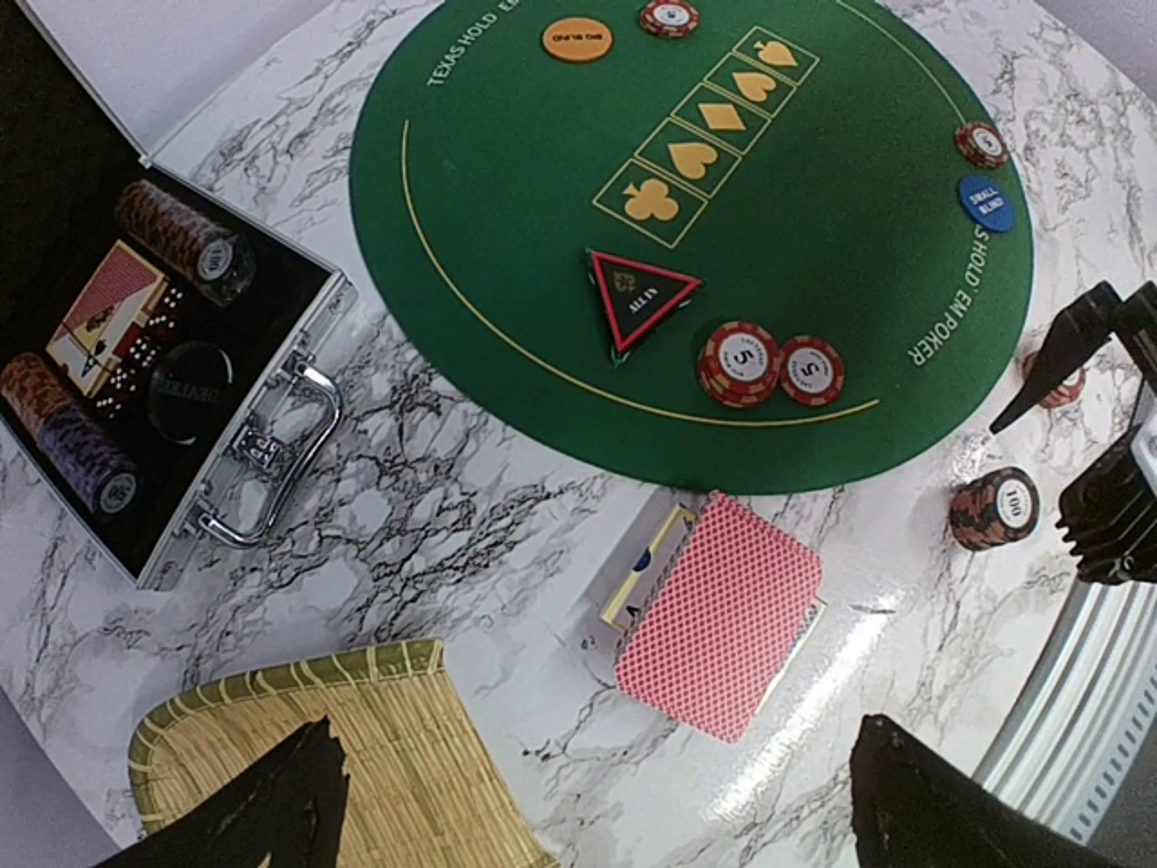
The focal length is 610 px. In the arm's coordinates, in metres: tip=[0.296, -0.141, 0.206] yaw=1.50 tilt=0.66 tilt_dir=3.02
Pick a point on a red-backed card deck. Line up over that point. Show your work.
Red-backed card deck: at (709, 646)
Spot straight below the gripper: (584, 647)
Gap right in the picture ≈ 0.055 m
Gap up in the picture ≈ 0.002 m
Picture right, in the arm's axes = (cos(yaw), sin(yaw)) = (cos(1.50), sin(1.50)) = (0.071, 0.997)
Picture up, in the arm's axes = (-sin(yaw), cos(yaw)) = (-0.997, 0.071)
Move = gap right × picture right + gap up × picture up = 0.055 × (0.071, 0.997) + 0.002 × (-0.997, 0.071) = (0.002, 0.055) m
New position = tip + move = (0.296, -0.141) + (0.002, 0.055) = (0.298, -0.086) m
Distance to move = √(0.002² + 0.055²) = 0.055 m
Lined up before moving (within 0.02 m)? 0.055 ≥ 0.02, so no
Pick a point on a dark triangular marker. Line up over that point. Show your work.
Dark triangular marker: at (640, 293)
Spot straight below the gripper: (584, 647)
Gap right in the picture ≈ 0.033 m
Gap up in the picture ≈ 0.180 m
Picture right, in the arm's axes = (cos(yaw), sin(yaw)) = (cos(1.50), sin(1.50)) = (0.071, 0.997)
Picture up, in the arm's axes = (-sin(yaw), cos(yaw)) = (-0.997, 0.071)
Move = gap right × picture right + gap up × picture up = 0.033 × (0.071, 0.997) + 0.180 × (-0.997, 0.071) = (-0.177, 0.046) m
New position = tip + move = (0.296, -0.141) + (-0.177, 0.046) = (0.119, -0.095) m
Distance to move = √((-0.177)² + 0.046²) = 0.183 m
Lined up before moving (within 0.02 m)? 0.183 ≥ 0.02, so no
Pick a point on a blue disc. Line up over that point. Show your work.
Blue disc: at (986, 203)
Spot straight below the gripper: (584, 647)
Gap right in the picture ≈ 0.289 m
Gap up in the picture ≈ 0.270 m
Picture right, in the arm's axes = (cos(yaw), sin(yaw)) = (cos(1.50), sin(1.50)) = (0.071, 0.997)
Picture up, in the arm's axes = (-sin(yaw), cos(yaw)) = (-0.997, 0.071)
Move = gap right × picture right + gap up × picture up = 0.289 × (0.071, 0.997) + 0.270 × (-0.997, 0.071) = (-0.249, 0.307) m
New position = tip + move = (0.296, -0.141) + (-0.249, 0.307) = (0.047, 0.166) m
Distance to move = √((-0.249)² + 0.307²) = 0.395 m
Lined up before moving (within 0.02 m)? 0.395 ≥ 0.02, so no
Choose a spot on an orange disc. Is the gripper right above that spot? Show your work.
Orange disc: at (581, 40)
Spot straight below the gripper: (584, 647)
Gap right in the picture ≈ 0.005 m
Gap up in the picture ≈ 0.394 m
Picture right, in the arm's axes = (cos(yaw), sin(yaw)) = (cos(1.50), sin(1.50)) = (0.071, 0.997)
Picture up, in the arm's axes = (-sin(yaw), cos(yaw)) = (-0.997, 0.071)
Move = gap right × picture right + gap up × picture up = 0.005 × (0.071, 0.997) + 0.394 × (-0.997, 0.071) = (-0.392, 0.033) m
New position = tip + move = (0.296, -0.141) + (-0.392, 0.033) = (-0.096, -0.108) m
Distance to move = √((-0.392)² + 0.033²) = 0.393 m
Lined up (within 0.02 m)? 0.393 ≥ 0.02, so no
